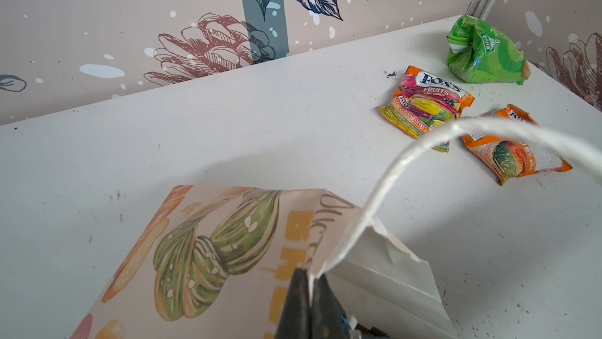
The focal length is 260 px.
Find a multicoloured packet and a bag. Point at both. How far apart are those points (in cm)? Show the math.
Multicoloured packet: pixel (430, 101), depth ≈ 46.7 cm
Bag: pixel (189, 310), depth ≈ 11.0 cm
Gap across the image ≈ 29.7 cm
Depth gap = 46.7 − 11.0 = 35.7 cm
Total distance = √(gap across the image² + depth gap²) = √(29.7² + 35.7²) = 46.4 cm
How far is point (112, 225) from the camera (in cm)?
36.1
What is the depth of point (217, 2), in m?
0.490
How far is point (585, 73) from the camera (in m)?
0.571
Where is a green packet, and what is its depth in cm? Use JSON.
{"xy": [484, 59], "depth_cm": 49.1}
